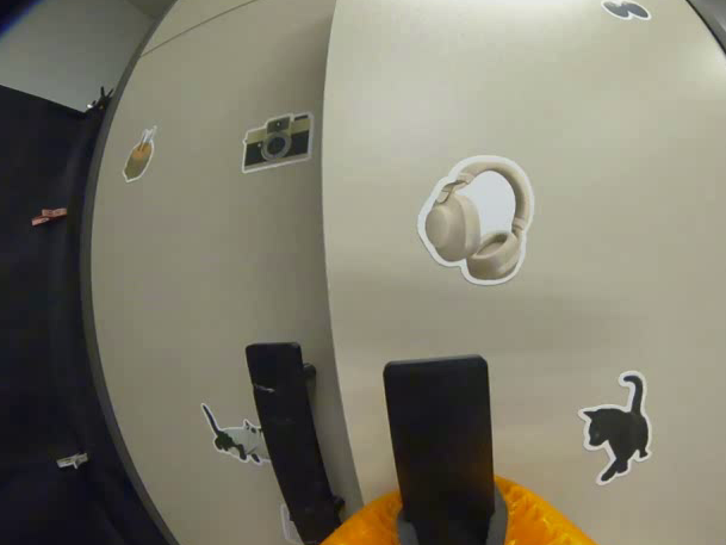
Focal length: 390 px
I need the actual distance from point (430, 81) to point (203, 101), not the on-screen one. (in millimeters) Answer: ~226 mm.
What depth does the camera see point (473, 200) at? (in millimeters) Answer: ~148 mm.
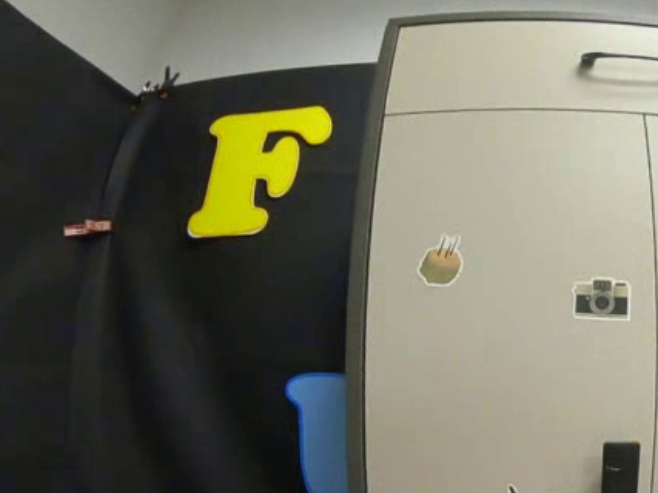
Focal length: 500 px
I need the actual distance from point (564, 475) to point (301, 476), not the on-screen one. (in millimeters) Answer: ~575 mm.
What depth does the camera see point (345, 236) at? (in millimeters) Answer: ~895 mm.
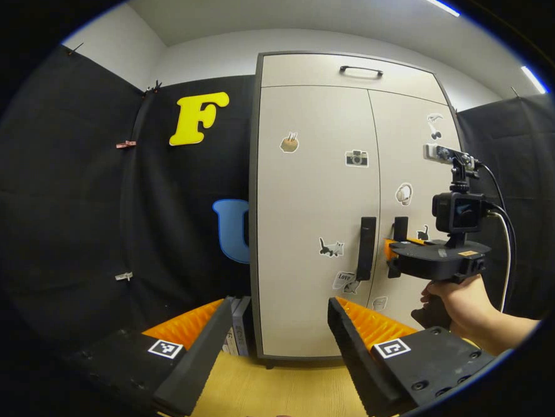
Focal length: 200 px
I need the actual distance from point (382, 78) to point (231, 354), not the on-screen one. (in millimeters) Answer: ~1129 mm.
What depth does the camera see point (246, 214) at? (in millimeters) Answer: ~799 mm.
